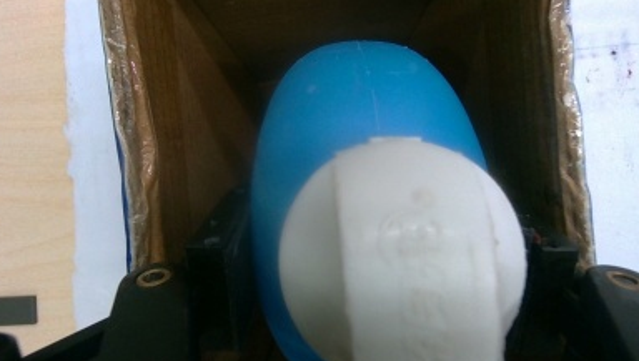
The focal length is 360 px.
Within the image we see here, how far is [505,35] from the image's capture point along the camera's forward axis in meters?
0.093

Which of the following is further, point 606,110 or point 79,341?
point 606,110

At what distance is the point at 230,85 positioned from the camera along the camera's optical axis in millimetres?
162

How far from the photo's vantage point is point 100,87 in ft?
0.843

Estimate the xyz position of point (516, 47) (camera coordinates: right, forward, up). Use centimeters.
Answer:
(4.9, 8.8, 3.3)

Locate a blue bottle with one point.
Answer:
(350,115)

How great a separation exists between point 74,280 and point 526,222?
296 mm

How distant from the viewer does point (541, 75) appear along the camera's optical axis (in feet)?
0.258

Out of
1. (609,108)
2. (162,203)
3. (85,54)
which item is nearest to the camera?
(162,203)

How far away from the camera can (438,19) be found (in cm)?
13.8

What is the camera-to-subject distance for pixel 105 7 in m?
0.079

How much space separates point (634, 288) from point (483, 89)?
0.218ft

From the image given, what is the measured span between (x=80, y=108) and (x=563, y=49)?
0.946 feet

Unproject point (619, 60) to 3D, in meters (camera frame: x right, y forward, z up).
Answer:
(0.201, 0.235, 0.080)

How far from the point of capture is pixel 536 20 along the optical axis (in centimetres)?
7.9

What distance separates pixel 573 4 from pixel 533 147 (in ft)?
0.730

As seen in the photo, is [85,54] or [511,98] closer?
[511,98]

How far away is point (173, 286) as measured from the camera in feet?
0.214
